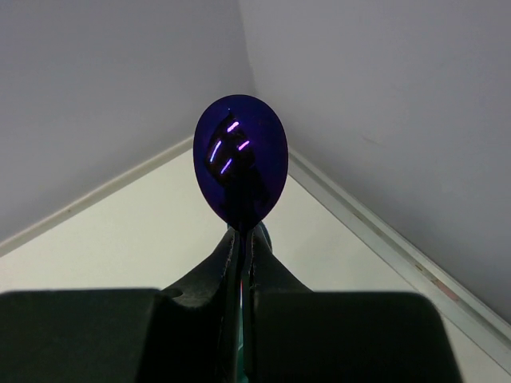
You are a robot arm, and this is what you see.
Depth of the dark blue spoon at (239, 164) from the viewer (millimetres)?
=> 122 millimetres
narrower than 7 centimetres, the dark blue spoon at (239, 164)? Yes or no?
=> Yes
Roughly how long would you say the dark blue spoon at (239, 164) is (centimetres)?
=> 5.6 centimetres
